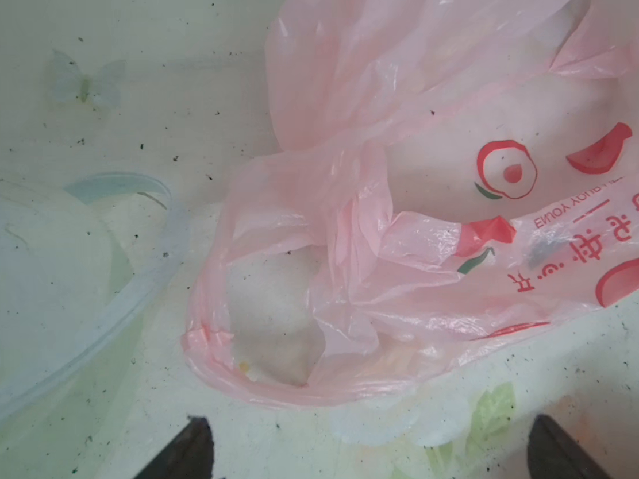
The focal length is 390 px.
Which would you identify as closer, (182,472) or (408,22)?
(182,472)

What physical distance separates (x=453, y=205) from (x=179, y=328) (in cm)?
19.5

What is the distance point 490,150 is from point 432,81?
0.155 meters

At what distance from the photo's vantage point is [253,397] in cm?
23.6

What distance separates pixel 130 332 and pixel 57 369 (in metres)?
0.038

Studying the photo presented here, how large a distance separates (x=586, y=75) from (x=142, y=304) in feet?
1.211

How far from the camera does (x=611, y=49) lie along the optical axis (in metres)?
0.289

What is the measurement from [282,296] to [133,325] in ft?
0.277

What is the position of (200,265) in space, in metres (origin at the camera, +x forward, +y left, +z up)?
(0.252, 0.070, -0.014)

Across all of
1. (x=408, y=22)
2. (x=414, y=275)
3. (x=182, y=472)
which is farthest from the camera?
(x=414, y=275)

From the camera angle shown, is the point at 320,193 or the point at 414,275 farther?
the point at 414,275

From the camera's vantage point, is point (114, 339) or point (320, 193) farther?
point (114, 339)

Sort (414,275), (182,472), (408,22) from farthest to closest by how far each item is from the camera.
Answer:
(414,275) → (408,22) → (182,472)

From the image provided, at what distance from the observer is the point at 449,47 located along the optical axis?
0.152m

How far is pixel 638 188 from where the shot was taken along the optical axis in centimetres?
21.9

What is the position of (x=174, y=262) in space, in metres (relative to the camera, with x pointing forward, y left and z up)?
(0.251, 0.085, -0.012)

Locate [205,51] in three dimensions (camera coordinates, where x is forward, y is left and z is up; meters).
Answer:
(0.268, 0.074, 0.118)

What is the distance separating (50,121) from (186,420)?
18.3cm

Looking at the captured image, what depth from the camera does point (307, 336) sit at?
9.95 inches

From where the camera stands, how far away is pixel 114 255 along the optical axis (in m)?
0.248

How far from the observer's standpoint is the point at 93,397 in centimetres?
23.9

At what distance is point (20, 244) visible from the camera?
0.245 m

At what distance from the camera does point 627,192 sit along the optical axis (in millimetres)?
221
